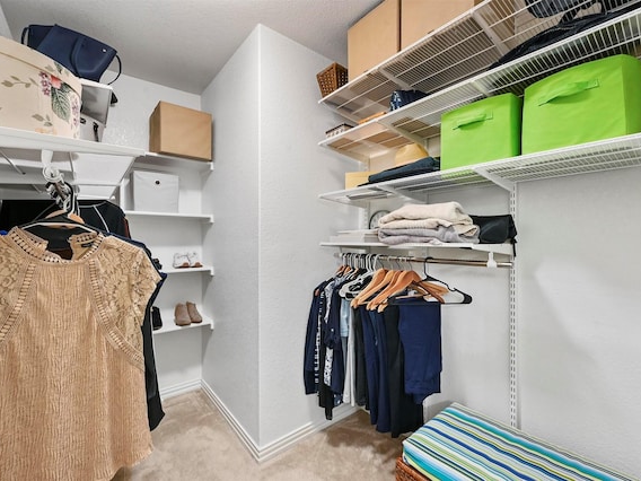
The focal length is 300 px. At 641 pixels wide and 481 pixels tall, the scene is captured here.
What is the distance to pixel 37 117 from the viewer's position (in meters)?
0.79

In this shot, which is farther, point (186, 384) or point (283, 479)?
point (186, 384)

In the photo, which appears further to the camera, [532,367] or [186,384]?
[186,384]

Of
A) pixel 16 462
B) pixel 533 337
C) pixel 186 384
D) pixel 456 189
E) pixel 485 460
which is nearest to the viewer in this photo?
pixel 16 462

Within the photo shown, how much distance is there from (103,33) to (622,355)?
297cm

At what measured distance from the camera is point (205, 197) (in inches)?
97.1

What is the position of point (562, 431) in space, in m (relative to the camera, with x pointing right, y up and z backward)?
(1.04, -0.82, -1.29)

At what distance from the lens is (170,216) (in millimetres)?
2179

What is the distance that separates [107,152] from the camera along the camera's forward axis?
85cm

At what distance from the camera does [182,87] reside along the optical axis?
243 centimetres

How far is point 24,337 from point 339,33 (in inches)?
79.0

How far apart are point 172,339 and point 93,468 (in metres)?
1.61

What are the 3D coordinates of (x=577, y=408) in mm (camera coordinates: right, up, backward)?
(1069, -697, -1250)

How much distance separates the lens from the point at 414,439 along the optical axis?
4.24 feet

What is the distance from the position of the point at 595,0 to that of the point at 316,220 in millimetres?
1513

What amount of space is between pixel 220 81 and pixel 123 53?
1.96ft

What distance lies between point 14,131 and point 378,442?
83.8 inches

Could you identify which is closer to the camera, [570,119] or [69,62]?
[570,119]

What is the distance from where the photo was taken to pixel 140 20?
1688 millimetres

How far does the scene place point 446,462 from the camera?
1.17 metres

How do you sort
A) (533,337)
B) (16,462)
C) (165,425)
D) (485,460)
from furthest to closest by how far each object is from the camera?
(165,425)
(533,337)
(485,460)
(16,462)

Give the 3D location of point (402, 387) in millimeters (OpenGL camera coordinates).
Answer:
(388, -695, -1429)

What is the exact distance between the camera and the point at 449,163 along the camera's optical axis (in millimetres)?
1268
